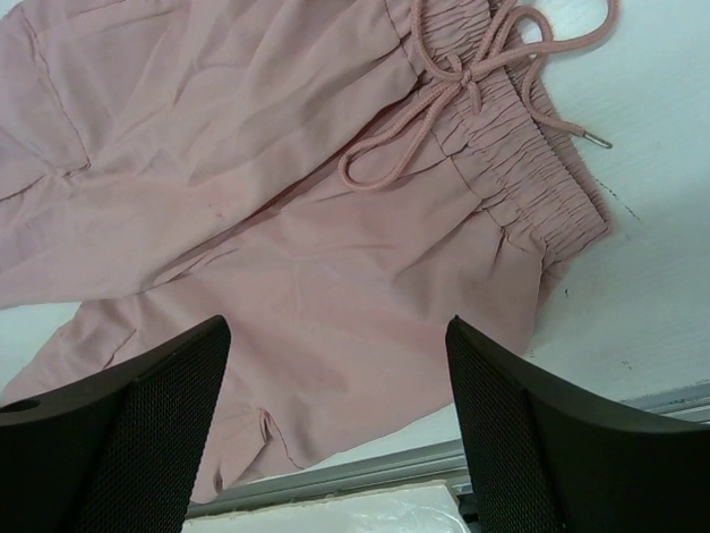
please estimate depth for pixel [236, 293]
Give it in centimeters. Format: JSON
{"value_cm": 37.3}
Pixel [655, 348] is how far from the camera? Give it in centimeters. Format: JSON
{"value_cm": 26.7}
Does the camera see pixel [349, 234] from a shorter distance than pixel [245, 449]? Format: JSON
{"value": true}
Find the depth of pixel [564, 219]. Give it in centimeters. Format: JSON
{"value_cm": 24.5}
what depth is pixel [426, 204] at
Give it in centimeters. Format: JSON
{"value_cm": 26.9}
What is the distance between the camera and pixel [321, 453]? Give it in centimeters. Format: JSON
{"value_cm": 39.3}
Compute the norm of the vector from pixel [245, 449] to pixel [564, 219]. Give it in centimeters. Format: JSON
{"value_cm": 34.0}
